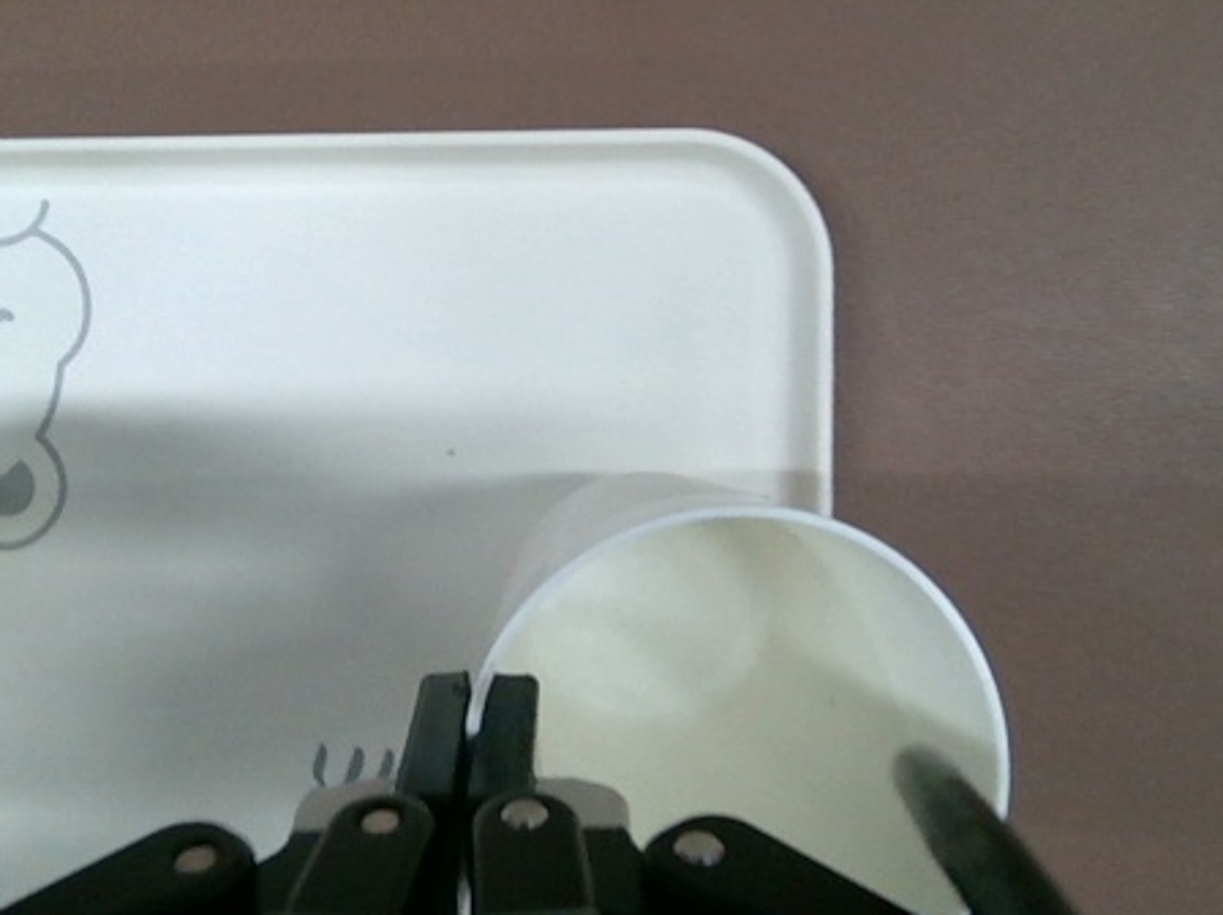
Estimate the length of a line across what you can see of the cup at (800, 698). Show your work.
True size ≈ 7.8 cm
Edge pixels: (503, 611), (1005, 758)
Size in pixels = √((1005 − 503)² + (758 − 611)²) = 523 px
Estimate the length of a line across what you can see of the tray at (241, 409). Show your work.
True size ≈ 17.3 cm
Edge pixels: (241, 140), (252, 839)
Size in pixels = √((252 − 241)² + (839 − 140)²) = 699 px
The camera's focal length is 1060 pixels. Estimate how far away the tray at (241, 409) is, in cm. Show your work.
Distance from the camera = focal length × true size / size in pixels = 1060 × 17.3 / 699 = 26.2 cm
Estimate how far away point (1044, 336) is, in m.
0.246
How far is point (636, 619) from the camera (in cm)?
23.7
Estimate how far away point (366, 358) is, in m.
0.262
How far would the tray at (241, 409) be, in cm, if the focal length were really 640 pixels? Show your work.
Distance from the camera = focal length × true size / size in pixels = 640 × 17.3 / 699 = 15.8 cm
